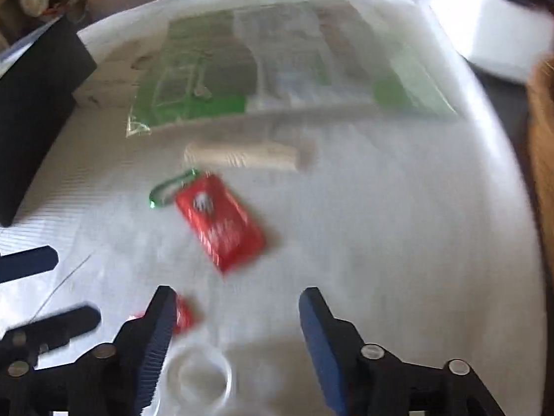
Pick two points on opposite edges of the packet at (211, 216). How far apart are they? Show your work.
Real size ≈ 3.9 cm
Edges: (195, 233), (233, 193)
Size in pixels = √((233 − 195)² + (233 − 193)²) = 55 px
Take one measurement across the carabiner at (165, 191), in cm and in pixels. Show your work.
Real size ≈ 4.6 cm
Edges: (150, 207), (191, 167)
Size in pixels = √((191 − 150)² + (207 − 167)²) = 57 px
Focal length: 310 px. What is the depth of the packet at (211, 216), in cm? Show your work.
Distance = focal length × real size ÷ size in pixels = 310 × 3.9 ÷ 55 = 22.0 cm
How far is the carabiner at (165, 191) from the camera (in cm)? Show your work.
Distance = focal length × real size ÷ size in pixels = 310 × 4.6 ÷ 57 = 25.0 cm
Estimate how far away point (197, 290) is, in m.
0.190
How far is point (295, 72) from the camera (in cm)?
23.3
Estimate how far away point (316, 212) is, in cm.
19.5
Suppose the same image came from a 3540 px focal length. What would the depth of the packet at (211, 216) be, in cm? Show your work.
Distance = focal length × real size ÷ size in pixels = 3540 × 3.9 ÷ 55 = 251.0 cm
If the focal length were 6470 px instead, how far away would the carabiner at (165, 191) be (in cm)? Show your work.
Distance = focal length × real size ÷ size in pixels = 6470 × 4.6 ÷ 57 = 522.1 cm
